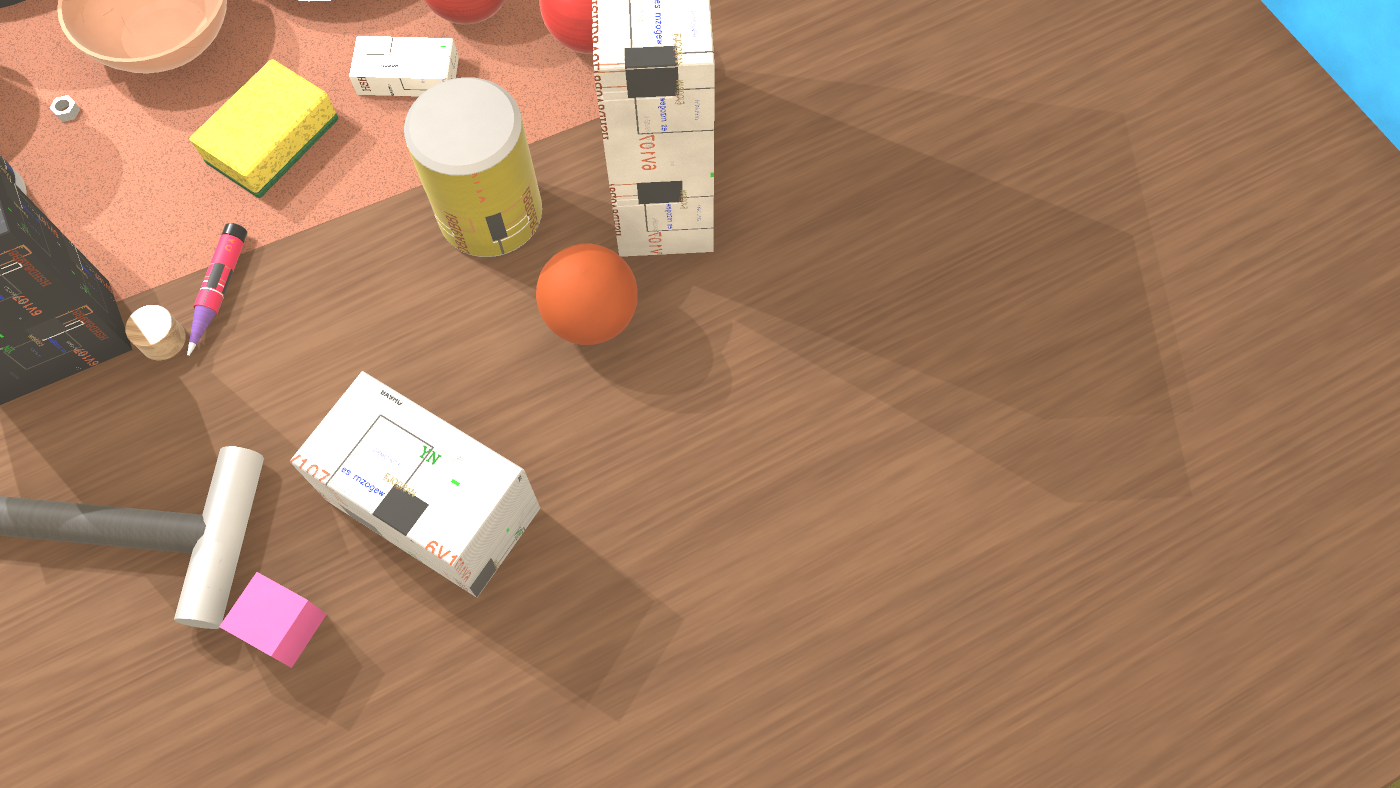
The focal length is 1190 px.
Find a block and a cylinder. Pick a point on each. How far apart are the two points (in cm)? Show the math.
Block: at (273, 619), depth ~ 69.8 cm
Cylinder: at (155, 332), depth ~ 78.8 cm
Offset in the image plane ~ 20.5 cm
Depth offset = 78.8 - 69.8 = 9.0 cm
Straight-line distance = sqrt(offset in the image plane**2 + depth offset**2) = sqrt(20.5**2 + 9.0**2) = 22.4 cm
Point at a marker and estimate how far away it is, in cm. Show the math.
Pixel: (216, 280)
Edges: (188, 355), (237, 224)
Apparent size = sqrt((237 - 188)**2 + (355 - 224)**2) = 140 px
True size ~ 9.9 cm
Distance = focal length * true size / apparent size = 1190 * 9.9 / 140 = 84.2 cm
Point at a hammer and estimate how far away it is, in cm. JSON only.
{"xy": [161, 531], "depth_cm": 73.2}
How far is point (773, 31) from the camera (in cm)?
91.2
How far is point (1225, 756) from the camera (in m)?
0.700
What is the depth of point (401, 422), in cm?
70.5
